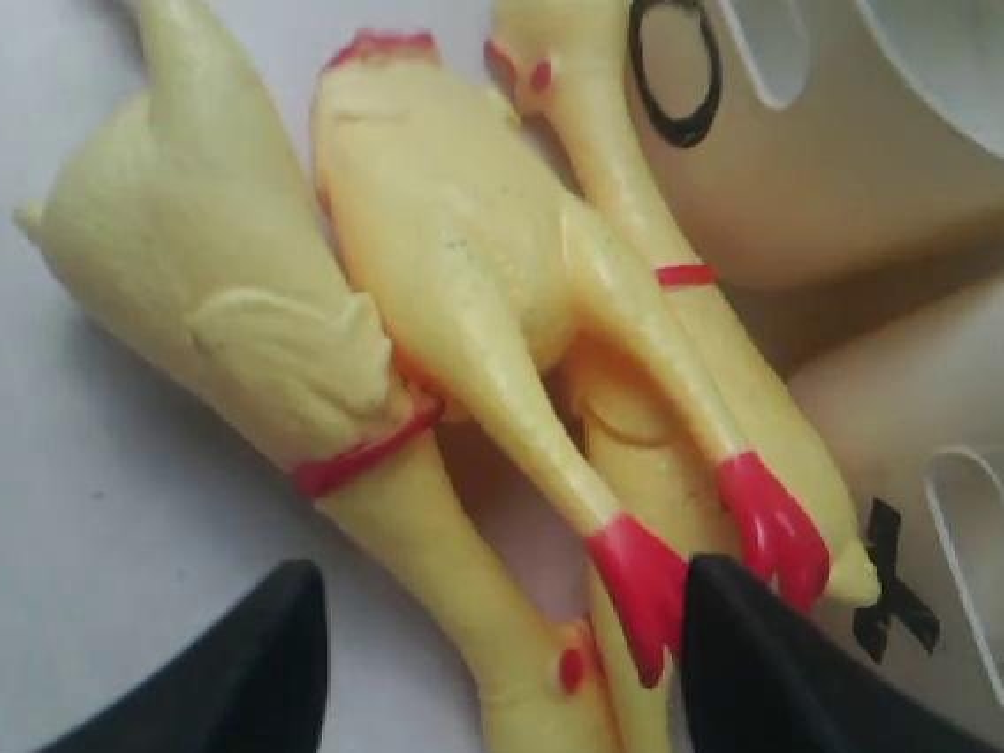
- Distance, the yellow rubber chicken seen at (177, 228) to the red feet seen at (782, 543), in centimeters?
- 17.2 cm
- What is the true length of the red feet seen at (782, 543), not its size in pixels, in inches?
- 1.6 in
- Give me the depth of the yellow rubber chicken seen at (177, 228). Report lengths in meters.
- 0.218 m
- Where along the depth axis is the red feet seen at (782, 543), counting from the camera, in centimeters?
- 22.3 cm
